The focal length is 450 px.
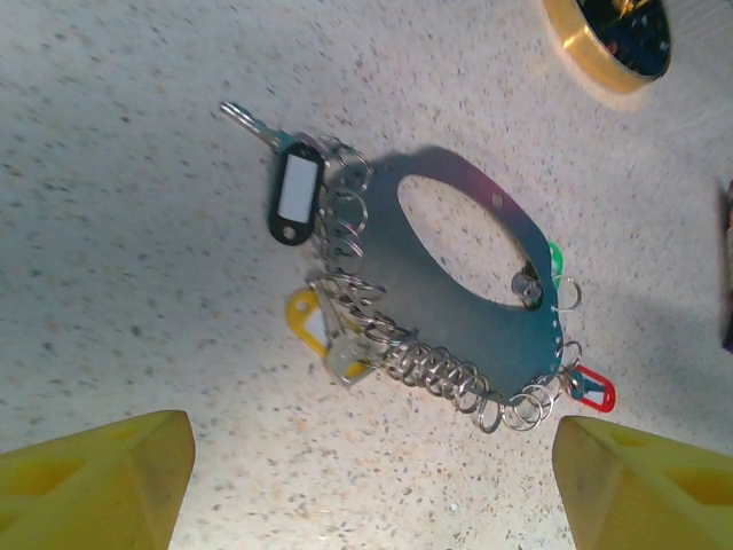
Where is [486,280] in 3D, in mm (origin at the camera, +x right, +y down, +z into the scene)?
(70, 3, 262)

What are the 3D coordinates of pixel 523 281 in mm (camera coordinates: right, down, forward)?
(98, 4, 276)

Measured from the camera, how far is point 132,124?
18.1 cm

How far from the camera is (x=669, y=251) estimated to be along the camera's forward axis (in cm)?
37.2

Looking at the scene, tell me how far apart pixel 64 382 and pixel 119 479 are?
10.8cm

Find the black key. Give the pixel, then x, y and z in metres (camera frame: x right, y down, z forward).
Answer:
[297,193], at (-0.032, -0.038, 0.206)

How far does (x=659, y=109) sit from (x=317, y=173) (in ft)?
1.211

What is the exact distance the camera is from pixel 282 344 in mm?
195

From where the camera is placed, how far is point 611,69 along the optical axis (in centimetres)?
34.9

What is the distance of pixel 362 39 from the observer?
24.9 centimetres

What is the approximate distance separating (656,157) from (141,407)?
17.15 inches

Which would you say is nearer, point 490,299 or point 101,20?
point 101,20

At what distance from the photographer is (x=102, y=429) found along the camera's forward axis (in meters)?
0.081

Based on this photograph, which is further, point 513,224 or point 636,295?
point 636,295

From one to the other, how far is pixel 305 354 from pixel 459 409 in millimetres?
90

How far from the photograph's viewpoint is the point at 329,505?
0.192m

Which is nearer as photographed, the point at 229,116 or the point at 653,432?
the point at 229,116

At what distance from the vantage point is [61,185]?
6.49 inches
